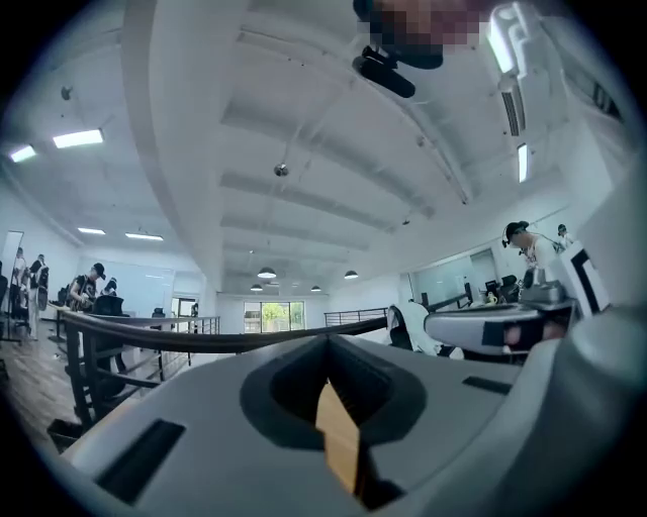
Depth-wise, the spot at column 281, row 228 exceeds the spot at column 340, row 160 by 2.11 m.
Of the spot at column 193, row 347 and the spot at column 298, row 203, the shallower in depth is the spot at column 193, row 347.
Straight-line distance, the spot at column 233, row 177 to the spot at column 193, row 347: 3.15 m.
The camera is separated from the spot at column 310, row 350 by 0.09 m.
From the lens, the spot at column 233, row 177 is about 2.56 m away.
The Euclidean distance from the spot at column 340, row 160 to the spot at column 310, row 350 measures 2.83 m.
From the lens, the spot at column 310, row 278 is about 6.69 m away.
